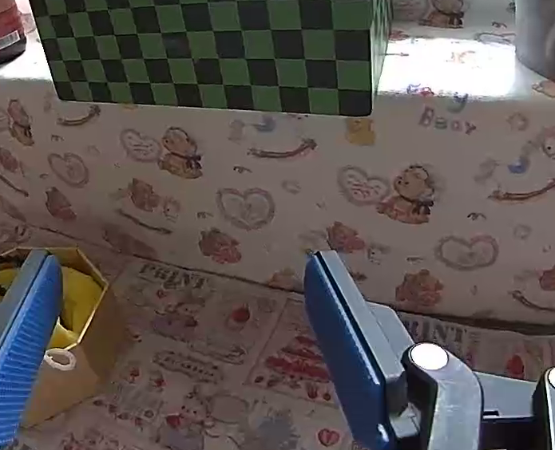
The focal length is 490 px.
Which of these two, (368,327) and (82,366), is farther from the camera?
(82,366)

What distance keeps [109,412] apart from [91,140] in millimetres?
171

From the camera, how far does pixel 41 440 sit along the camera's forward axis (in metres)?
0.229

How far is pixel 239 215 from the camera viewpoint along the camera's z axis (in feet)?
0.984

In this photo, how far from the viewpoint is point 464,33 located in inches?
10.72

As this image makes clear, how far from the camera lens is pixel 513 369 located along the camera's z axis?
0.258 metres

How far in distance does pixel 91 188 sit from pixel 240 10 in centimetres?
19.4

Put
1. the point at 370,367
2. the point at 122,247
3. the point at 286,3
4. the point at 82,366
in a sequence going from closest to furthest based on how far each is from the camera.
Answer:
the point at 370,367 < the point at 286,3 < the point at 82,366 < the point at 122,247

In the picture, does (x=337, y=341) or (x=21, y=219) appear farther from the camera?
(x=21, y=219)

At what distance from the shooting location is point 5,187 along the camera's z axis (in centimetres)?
36.6

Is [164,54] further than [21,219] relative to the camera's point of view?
No

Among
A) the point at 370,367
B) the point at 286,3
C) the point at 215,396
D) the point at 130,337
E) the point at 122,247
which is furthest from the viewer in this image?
the point at 122,247

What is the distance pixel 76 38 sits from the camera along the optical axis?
221 mm

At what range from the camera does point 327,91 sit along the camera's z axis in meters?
0.204

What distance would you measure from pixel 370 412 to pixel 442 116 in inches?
6.82

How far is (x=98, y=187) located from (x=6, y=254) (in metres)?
0.081

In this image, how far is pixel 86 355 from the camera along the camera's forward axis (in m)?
0.242

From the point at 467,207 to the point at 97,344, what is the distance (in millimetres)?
211

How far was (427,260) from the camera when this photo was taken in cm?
27.7

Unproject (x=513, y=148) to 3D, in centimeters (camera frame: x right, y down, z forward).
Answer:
(11.7, -3.2, 21.8)

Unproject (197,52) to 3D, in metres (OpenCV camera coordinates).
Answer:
(-0.035, -0.077, 0.208)

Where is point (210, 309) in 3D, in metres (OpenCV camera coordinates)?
(-0.043, 0.056, 0.320)

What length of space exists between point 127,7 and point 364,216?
16.5 cm
